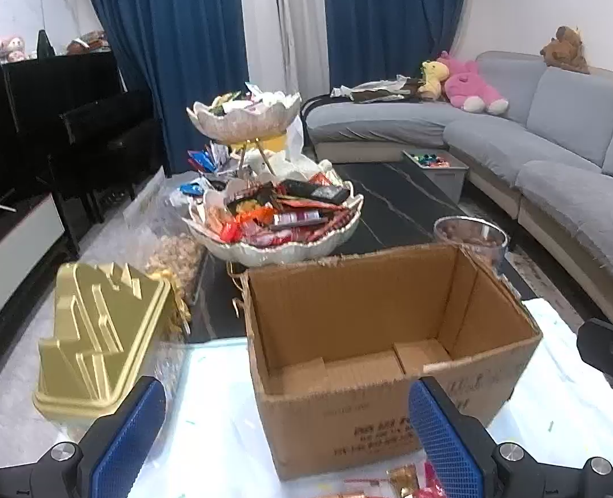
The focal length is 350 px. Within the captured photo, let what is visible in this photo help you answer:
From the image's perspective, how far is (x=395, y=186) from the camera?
2.953 ft

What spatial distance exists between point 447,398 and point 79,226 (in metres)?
2.03

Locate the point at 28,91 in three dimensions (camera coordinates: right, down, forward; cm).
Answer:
(-136.7, -85.4, 123.0)

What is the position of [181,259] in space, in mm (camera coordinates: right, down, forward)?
(-222, 16, 601)

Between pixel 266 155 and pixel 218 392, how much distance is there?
0.67 meters

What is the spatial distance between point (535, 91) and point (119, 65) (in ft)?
9.42

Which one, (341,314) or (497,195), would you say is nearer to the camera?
(341,314)

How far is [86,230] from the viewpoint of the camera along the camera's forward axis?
5.760 ft

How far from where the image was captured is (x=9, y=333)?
3.232ft

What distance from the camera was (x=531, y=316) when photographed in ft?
0.83

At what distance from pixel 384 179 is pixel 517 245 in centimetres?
82.4

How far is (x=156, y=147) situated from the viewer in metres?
2.27

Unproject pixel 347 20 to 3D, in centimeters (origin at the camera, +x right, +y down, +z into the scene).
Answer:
(31.9, -167.8, 217.3)

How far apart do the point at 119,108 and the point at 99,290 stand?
6.517ft

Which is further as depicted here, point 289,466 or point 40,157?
point 40,157

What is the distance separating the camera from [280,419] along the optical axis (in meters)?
0.21

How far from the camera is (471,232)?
0.43m

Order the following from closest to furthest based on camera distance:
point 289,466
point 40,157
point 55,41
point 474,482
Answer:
point 474,482
point 289,466
point 40,157
point 55,41

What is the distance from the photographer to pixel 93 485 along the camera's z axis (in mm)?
54

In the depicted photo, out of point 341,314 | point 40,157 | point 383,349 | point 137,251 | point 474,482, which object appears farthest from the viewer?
point 40,157

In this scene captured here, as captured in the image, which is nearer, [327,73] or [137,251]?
[137,251]

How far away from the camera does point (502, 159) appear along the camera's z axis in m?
1.26

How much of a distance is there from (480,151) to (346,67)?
4.567 ft
